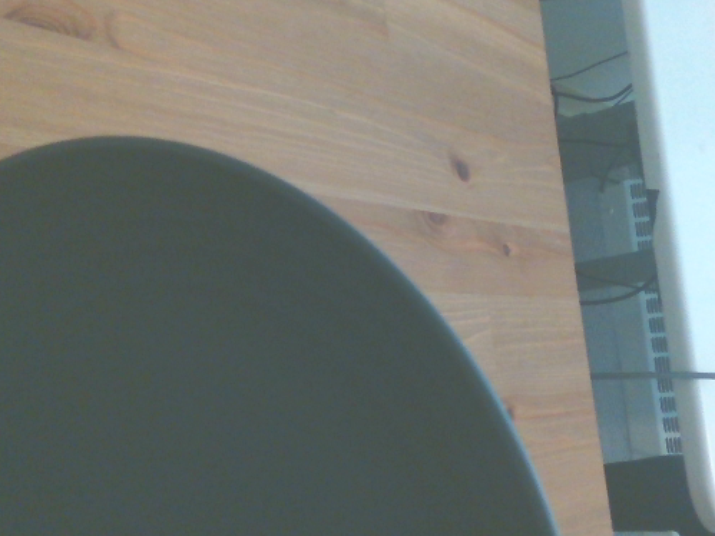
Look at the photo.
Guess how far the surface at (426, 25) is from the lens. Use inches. 20.2 in
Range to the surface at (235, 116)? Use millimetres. 388 mm
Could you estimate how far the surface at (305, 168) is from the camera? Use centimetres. 41.6 cm
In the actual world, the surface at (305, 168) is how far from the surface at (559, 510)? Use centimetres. 26.9 cm
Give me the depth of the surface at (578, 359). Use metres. 0.579 m
